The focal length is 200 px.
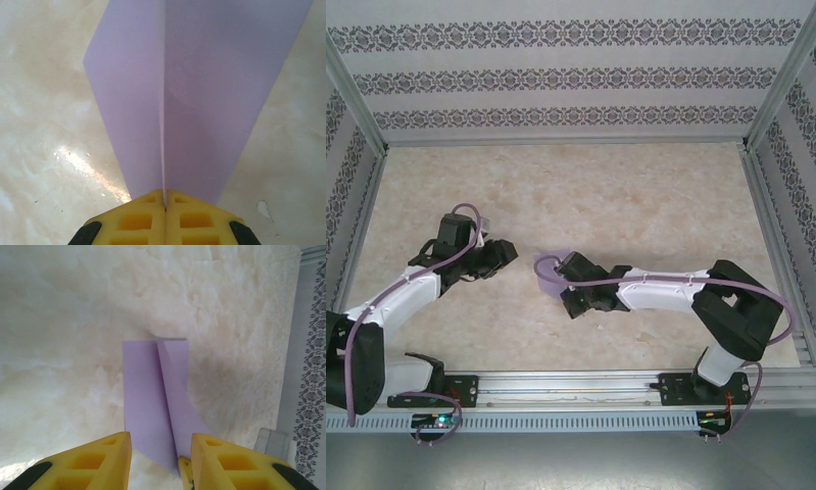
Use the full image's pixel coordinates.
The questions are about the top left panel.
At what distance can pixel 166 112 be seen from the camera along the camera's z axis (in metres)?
0.105

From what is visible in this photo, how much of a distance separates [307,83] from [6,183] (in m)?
0.173

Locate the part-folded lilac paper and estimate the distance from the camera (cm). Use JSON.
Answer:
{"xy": [203, 92], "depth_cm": 10.3}

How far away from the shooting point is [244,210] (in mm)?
101

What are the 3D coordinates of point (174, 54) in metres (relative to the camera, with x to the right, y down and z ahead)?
(0.006, -0.037, 0.105)

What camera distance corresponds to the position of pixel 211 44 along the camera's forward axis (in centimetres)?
10.3

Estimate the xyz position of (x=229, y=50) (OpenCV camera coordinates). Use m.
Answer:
(0.034, -0.038, 0.101)

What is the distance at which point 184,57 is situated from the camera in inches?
4.11

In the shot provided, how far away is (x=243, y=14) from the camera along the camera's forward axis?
0.100 meters

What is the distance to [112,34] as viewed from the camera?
10.9 cm

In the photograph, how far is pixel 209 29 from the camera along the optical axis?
0.103m

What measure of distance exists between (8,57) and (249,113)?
0.460 ft

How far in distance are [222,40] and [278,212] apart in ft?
0.299

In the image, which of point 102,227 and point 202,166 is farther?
point 202,166

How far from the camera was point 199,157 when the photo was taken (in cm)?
10.3

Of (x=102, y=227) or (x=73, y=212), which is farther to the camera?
(x=73, y=212)

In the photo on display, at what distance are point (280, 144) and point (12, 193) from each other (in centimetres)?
15.0
